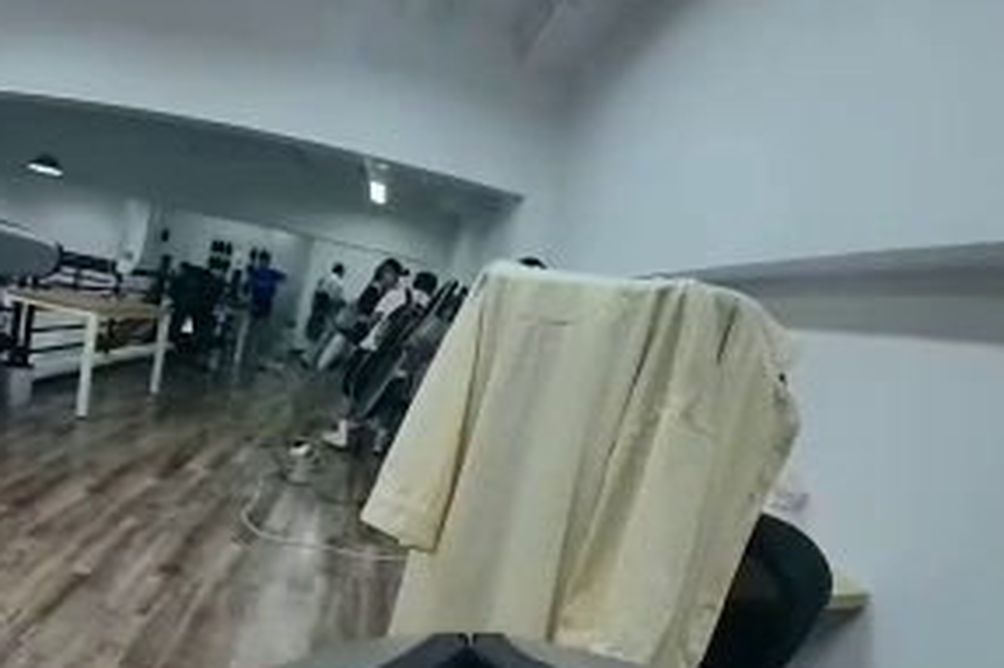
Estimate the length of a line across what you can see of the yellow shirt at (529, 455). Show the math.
Actual size ≈ 35.6 cm
Edge pixels: (401, 435), (767, 493)
Apparent size = sqrt((767 - 401)^2 + (493 - 435)^2) = 371 px
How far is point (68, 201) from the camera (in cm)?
456.3
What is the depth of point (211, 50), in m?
3.142
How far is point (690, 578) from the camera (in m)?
0.383
